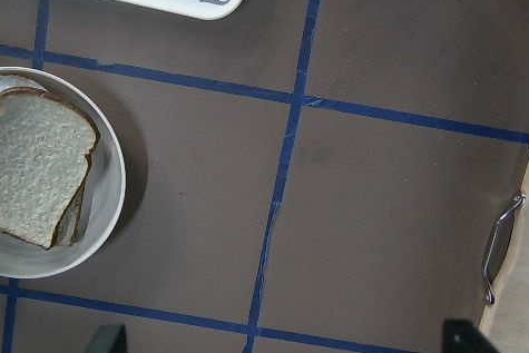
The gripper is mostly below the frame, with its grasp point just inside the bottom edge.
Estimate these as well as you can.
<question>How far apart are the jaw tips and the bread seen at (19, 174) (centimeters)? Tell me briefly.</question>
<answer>36.7 cm in a straight line.</answer>
